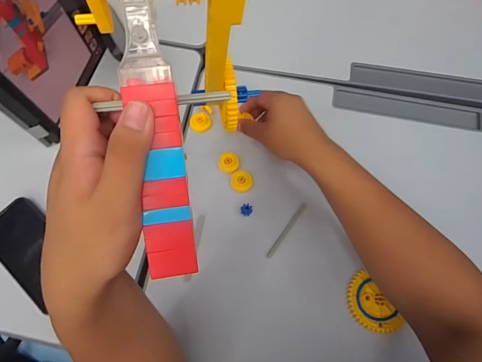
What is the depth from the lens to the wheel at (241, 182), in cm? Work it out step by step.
Edge pixels: (230, 181), (253, 181)
Physical size across the line of sight ≈ 3.5 cm
Apparent size = 253 - 230 = 23 px
Focal length ≈ 330 px
Depth = focal length × physical size / apparent size = 330 × 3.5 / 23 = 50.2 cm
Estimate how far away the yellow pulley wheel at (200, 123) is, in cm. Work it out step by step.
Edge pixels: (189, 122), (212, 122)
Physical size across the line of sight ≈ 3.6 cm
Apparent size = 212 - 189 = 23 px
Depth = focal length × physical size / apparent size = 330 × 3.6 / 23 = 51.7 cm
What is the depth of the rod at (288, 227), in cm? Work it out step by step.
Edge pixels: (304, 203), (267, 258)
Physical size across the line of sight ≈ 9.6 cm
Apparent size = √((304 - 267)² + (258 - 203)²) = 66 px
Depth = focal length × physical size / apparent size = 330 × 9.6 / 66 = 48.0 cm
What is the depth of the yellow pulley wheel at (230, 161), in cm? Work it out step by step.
Edge pixels: (217, 162), (239, 162)
Physical size across the line of sight ≈ 3.4 cm
Apparent size = 239 - 217 = 22 px
Depth = focal length × physical size / apparent size = 330 × 3.4 / 22 = 51.0 cm
